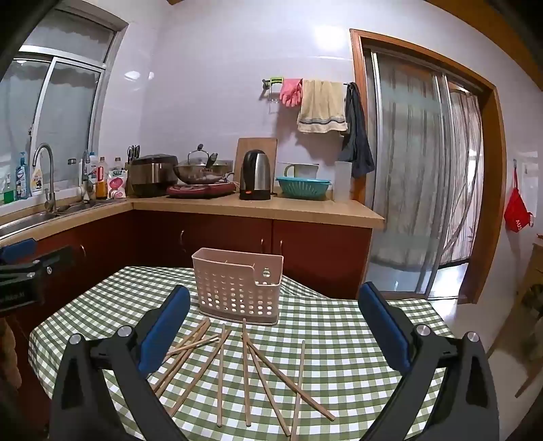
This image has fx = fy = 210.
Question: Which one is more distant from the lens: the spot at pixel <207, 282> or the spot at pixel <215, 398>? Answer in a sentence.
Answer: When the spot at pixel <207, 282> and the spot at pixel <215, 398> are compared by camera distance, the farther is the spot at pixel <207, 282>.

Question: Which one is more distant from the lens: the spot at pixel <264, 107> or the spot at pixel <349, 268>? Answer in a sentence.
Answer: When the spot at pixel <264, 107> and the spot at pixel <349, 268> are compared by camera distance, the farther is the spot at pixel <264, 107>.

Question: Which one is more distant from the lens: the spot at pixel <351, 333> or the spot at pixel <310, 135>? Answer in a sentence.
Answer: When the spot at pixel <351, 333> and the spot at pixel <310, 135> are compared by camera distance, the farther is the spot at pixel <310, 135>.

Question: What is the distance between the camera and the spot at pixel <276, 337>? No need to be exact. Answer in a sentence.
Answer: The camera's distance to the spot at pixel <276, 337> comes out to 39 centimeters.

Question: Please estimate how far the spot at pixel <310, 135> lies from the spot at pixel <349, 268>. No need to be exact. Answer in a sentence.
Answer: The 3D distance between the spot at pixel <310, 135> and the spot at pixel <349, 268> comes to 85 centimeters.

